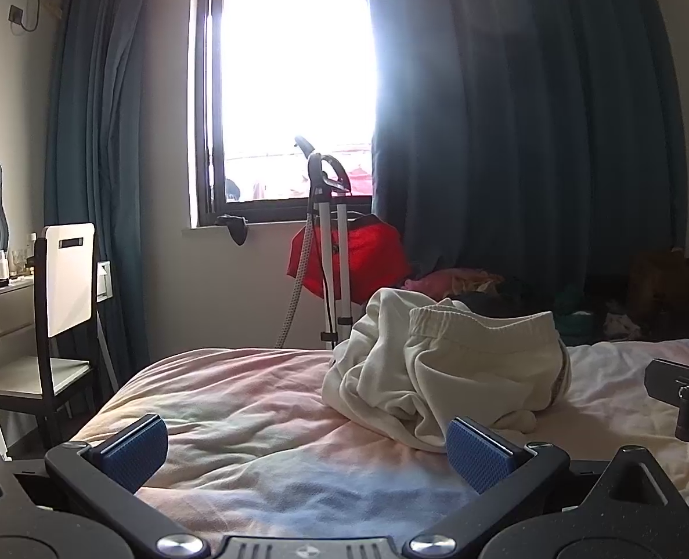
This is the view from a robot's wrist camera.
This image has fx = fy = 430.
Depth of the point at column 215, row 216 from the viewer? Answer in feet.
=> 6.4
Depth of the point at column 204, row 109 from the viewer? Answer in feet.
=> 6.2
Depth of the point at column 165, row 162 from the viewer? Answer in feet.
=> 6.1
Depth of the point at column 114, row 13 from the viewer? Answer in feet.
=> 5.4
Depth of the point at column 529, row 311 from the viewer? Answer in feet.
=> 4.2
Depth of the point at column 233, row 177 from the viewer? Answer in feet.
=> 6.5
